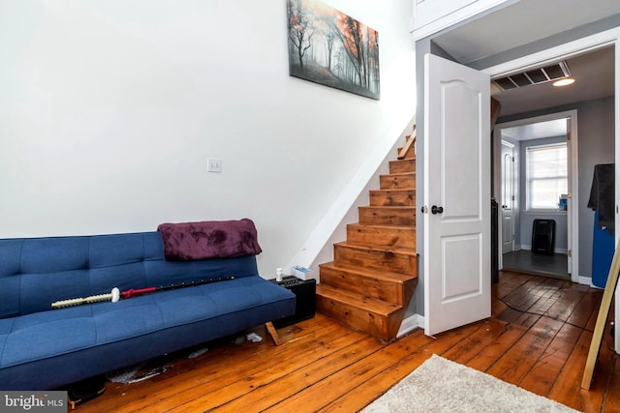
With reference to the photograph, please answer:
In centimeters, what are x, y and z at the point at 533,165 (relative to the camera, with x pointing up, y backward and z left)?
(83, -601, -456)

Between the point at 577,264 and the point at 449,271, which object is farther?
the point at 577,264

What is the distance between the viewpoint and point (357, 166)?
11.5 feet

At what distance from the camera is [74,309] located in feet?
5.26

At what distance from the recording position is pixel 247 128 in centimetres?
262

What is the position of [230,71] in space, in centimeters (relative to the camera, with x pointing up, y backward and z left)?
(116, -253, 69)

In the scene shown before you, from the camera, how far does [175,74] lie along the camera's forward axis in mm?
2262

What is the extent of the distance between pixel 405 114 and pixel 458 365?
319 cm

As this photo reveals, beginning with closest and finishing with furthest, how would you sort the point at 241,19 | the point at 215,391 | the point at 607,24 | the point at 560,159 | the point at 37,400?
1. the point at 37,400
2. the point at 215,391
3. the point at 607,24
4. the point at 241,19
5. the point at 560,159

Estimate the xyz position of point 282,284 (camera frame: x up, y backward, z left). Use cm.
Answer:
(-64, -242, 23)

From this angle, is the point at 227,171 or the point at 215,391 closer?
the point at 215,391

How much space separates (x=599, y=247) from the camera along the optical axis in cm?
322

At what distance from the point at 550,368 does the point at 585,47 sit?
2.14 meters

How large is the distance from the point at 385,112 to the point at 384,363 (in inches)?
118

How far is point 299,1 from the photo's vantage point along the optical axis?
2957 mm

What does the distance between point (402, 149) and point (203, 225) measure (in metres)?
2.61

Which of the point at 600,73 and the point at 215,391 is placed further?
the point at 600,73

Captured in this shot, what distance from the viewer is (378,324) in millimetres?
2096

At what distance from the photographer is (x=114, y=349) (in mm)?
1355

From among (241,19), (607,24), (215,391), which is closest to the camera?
(215,391)

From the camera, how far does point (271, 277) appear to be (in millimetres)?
2801

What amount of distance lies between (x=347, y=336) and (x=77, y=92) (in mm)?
2473

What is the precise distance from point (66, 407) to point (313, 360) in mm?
1260
